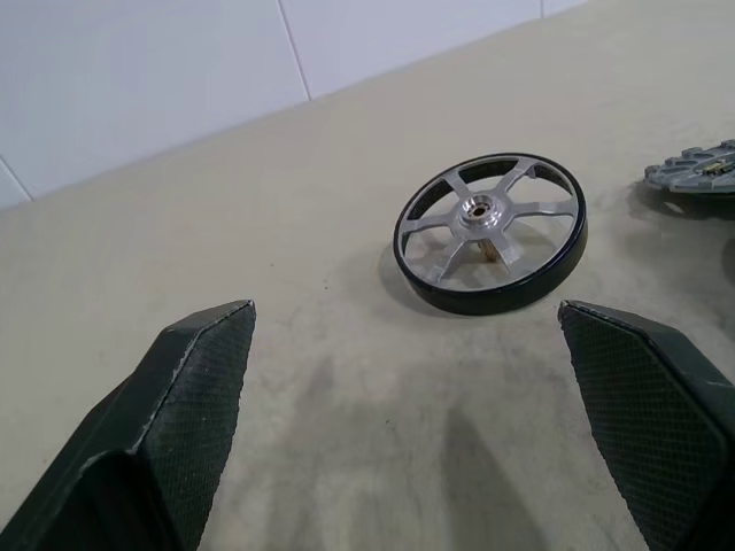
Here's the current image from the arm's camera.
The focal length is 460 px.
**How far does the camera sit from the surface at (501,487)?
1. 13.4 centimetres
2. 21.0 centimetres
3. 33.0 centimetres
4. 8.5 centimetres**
1

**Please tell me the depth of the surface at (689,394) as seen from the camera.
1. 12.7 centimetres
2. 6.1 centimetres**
2

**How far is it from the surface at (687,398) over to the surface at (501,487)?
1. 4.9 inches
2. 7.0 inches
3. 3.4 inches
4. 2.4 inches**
3

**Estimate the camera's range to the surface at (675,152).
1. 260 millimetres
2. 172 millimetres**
1

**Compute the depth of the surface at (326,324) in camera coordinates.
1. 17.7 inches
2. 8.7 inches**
2

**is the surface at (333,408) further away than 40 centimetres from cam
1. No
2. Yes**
1

